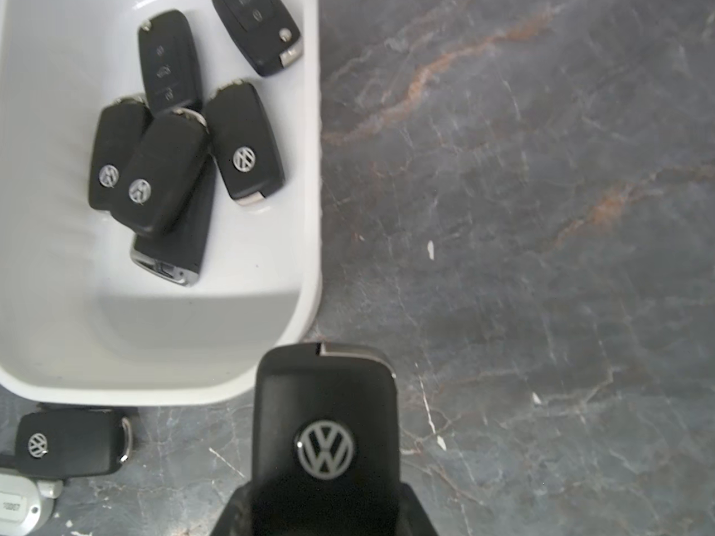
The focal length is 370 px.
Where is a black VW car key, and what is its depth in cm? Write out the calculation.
Location: (70, 443)
Endpoints: (15, 443), (131, 443)
Size in pixels = 131 - 15 = 116 px
Actual size ~ 6.8 cm
Depth = focal length * actual size / size in pixels = 370 * 6.8 / 116 = 21.7 cm
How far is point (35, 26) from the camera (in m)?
0.20
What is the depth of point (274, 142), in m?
0.21
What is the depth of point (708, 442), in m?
0.16
